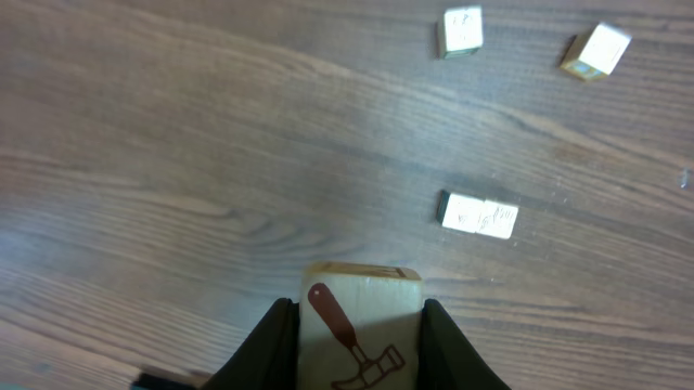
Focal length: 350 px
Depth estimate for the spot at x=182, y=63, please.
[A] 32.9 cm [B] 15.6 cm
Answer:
A
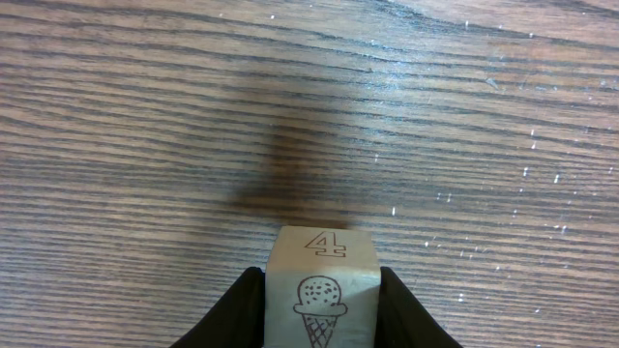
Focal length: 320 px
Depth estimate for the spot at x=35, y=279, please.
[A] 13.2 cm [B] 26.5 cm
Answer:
A
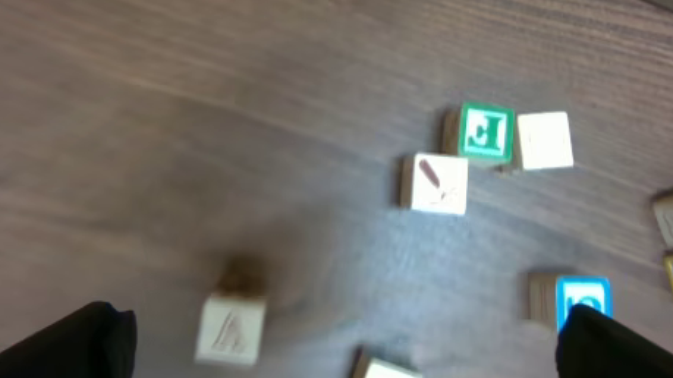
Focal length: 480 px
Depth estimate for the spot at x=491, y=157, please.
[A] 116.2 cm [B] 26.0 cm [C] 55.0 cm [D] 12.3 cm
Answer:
B
